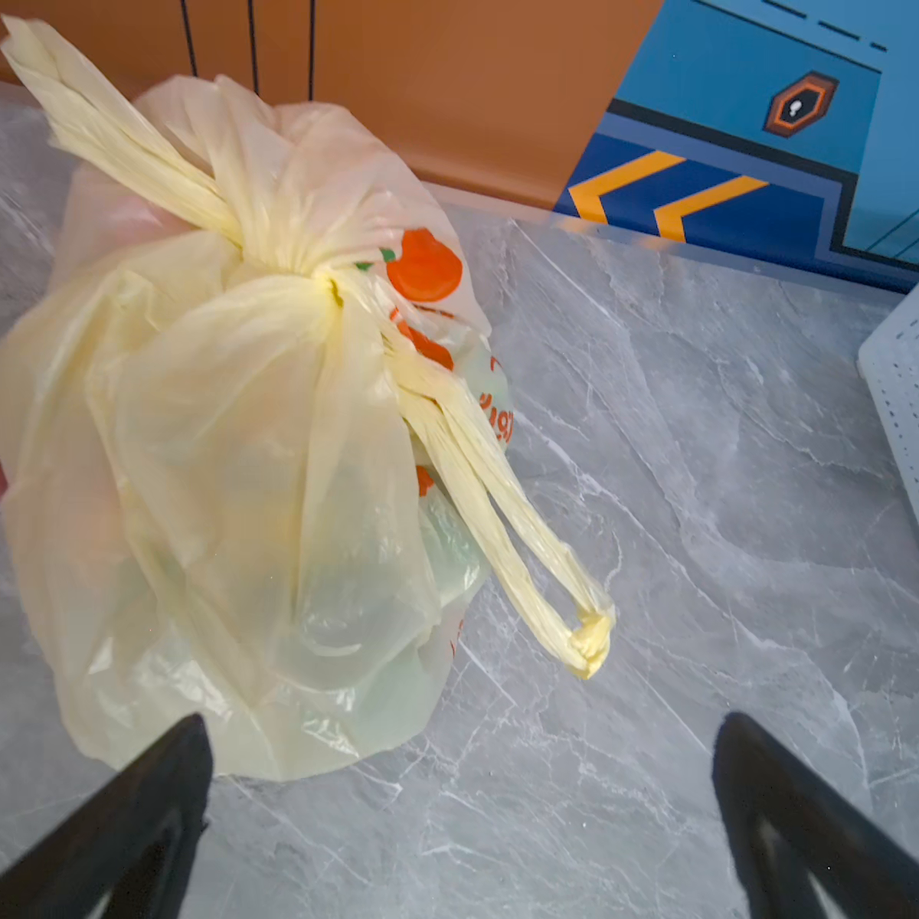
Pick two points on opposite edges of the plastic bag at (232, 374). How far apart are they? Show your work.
Real size ~ 25.8 cm
Edges: (134, 105), (371, 753)
Apparent size = sqrt((371 - 134)**2 + (753 - 105)**2) = 690 px
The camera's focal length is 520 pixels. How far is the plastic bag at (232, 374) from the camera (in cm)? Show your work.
Distance from the camera = focal length * real size / apparent size = 520 * 25.8 / 690 = 19.4 cm
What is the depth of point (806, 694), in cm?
33.3
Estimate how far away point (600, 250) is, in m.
0.42
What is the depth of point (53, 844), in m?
0.06
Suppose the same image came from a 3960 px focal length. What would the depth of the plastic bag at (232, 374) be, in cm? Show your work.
Distance from the camera = focal length * real size / apparent size = 3960 * 25.8 / 690 = 148.1 cm
